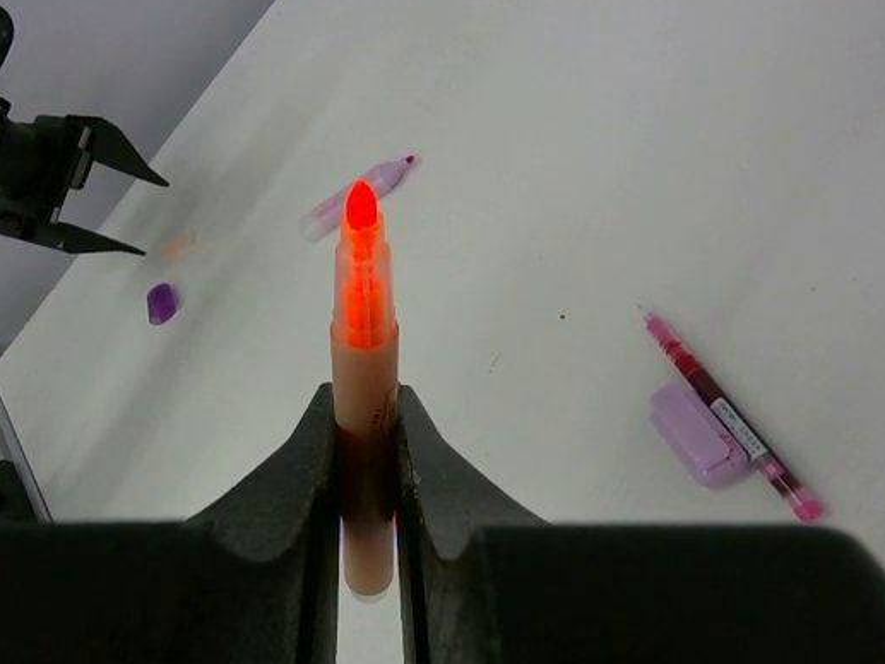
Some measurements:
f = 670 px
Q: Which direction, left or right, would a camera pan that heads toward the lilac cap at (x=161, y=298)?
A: left
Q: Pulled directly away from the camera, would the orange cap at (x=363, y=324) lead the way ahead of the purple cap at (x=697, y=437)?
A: no
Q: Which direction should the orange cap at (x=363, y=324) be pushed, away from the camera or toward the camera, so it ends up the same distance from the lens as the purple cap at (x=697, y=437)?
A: away from the camera
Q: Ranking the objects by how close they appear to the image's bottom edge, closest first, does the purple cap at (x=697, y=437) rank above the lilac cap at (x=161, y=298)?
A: yes
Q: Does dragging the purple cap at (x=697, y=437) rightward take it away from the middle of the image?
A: yes
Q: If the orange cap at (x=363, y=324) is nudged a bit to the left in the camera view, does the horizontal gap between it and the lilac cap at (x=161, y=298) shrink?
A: yes
